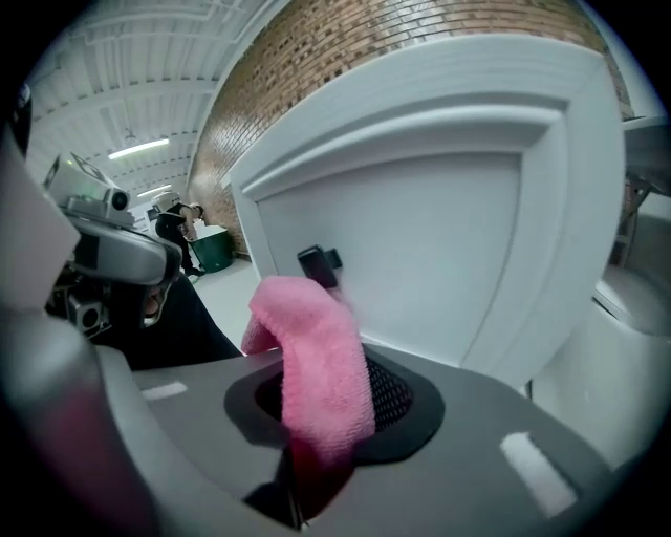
<question>Camera distance of the cloth seen at (319, 368) (cm)?</question>
<answer>6.8 cm</answer>
<question>What's the depth of the spot at pixel (359, 121) in this frame (cm)?</question>
<answer>22.8 cm</answer>
<question>please estimate depth for the spot at pixel (472, 226)
Measure in cm.</question>
<answer>20.7 cm</answer>
